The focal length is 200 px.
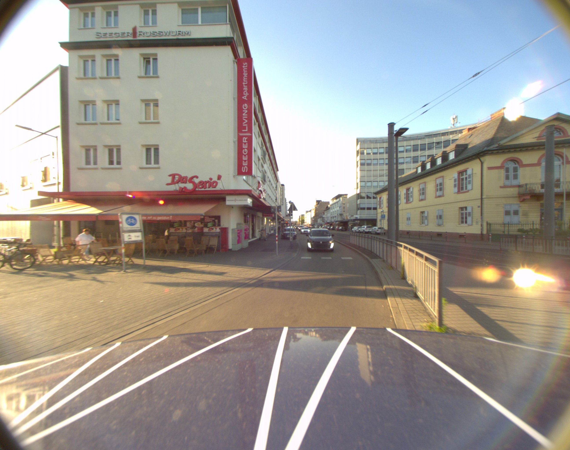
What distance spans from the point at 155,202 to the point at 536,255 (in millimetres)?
21164

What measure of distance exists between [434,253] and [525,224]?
12544 mm

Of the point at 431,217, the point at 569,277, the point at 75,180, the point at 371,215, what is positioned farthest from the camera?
the point at 371,215

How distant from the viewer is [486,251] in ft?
39.5

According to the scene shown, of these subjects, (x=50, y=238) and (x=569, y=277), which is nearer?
(x=569, y=277)

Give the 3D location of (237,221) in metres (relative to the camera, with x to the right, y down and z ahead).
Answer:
(-3.37, -0.43, 13.91)

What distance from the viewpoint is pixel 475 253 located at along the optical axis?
11.6 m

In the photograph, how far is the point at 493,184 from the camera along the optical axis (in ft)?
64.5

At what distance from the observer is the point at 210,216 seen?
40.6 feet

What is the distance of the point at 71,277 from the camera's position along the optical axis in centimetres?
714

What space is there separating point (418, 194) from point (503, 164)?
11288 millimetres

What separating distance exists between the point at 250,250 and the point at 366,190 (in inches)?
2067

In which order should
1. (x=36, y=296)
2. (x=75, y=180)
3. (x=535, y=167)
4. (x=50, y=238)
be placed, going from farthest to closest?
1. (x=535, y=167)
2. (x=50, y=238)
3. (x=75, y=180)
4. (x=36, y=296)

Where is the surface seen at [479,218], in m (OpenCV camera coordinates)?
(19.93, -0.93, 20.66)

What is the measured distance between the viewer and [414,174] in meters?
33.4

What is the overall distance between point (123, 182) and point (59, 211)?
3314 mm

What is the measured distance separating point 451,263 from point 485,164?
18.5 meters

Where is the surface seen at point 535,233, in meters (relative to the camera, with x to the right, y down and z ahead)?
(23.35, 0.56, 18.74)

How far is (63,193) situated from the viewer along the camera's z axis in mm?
12681

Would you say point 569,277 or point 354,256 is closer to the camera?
point 569,277

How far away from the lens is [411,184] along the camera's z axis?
3247 centimetres

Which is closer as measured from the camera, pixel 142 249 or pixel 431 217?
pixel 142 249

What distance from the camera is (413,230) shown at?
31855 mm
